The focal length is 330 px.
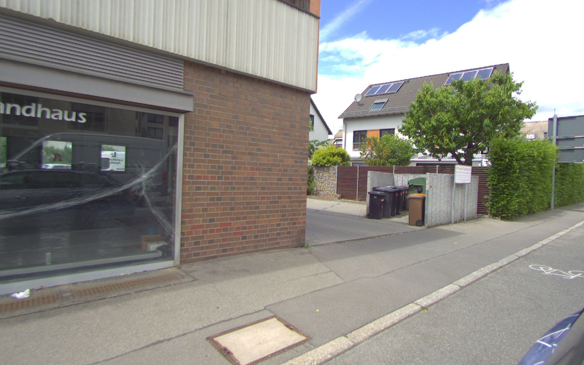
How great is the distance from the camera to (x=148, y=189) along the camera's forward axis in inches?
181

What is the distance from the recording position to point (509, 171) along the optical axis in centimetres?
1218

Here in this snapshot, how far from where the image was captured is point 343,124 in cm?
3106

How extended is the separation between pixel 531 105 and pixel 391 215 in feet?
26.8

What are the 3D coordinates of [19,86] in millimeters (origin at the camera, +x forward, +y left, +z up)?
(3595, 3063, 1035)

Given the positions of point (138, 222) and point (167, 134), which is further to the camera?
point (138, 222)

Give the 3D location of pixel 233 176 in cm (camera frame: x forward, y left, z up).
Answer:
(549, 98, 10)

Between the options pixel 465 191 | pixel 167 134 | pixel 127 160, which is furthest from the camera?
pixel 127 160

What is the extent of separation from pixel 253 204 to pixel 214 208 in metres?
0.75

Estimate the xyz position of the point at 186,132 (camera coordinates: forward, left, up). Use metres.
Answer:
(4.91, 1.60, 0.72)

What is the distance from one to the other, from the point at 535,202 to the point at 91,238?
15964 mm

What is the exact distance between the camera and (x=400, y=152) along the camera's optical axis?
71.5 feet

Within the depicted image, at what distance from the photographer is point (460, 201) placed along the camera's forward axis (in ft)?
37.7

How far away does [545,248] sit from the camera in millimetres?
7622

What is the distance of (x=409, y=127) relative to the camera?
15615mm

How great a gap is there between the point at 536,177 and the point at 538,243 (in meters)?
6.90

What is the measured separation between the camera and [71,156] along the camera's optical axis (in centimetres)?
1291

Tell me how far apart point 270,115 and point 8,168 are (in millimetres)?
11495

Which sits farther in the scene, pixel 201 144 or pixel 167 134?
pixel 201 144

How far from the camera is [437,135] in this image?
46.0ft

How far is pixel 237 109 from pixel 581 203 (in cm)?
2434

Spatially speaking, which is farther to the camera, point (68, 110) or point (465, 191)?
point (465, 191)

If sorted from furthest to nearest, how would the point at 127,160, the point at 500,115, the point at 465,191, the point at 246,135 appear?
the point at 127,160 > the point at 500,115 > the point at 465,191 > the point at 246,135
